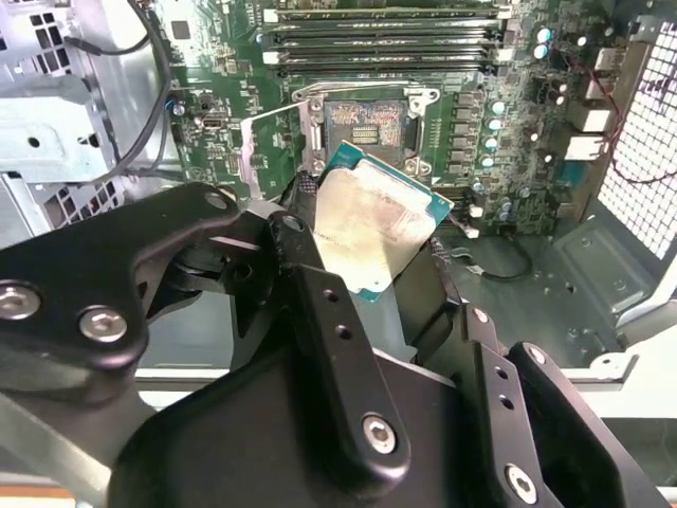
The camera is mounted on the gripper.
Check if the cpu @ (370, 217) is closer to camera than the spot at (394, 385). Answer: nope
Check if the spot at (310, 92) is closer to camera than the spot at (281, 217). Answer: nope
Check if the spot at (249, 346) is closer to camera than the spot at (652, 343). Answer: yep
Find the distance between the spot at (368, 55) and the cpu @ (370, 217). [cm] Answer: 17.9
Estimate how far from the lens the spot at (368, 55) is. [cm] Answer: 27.6
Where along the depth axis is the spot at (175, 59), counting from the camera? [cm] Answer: 28.2
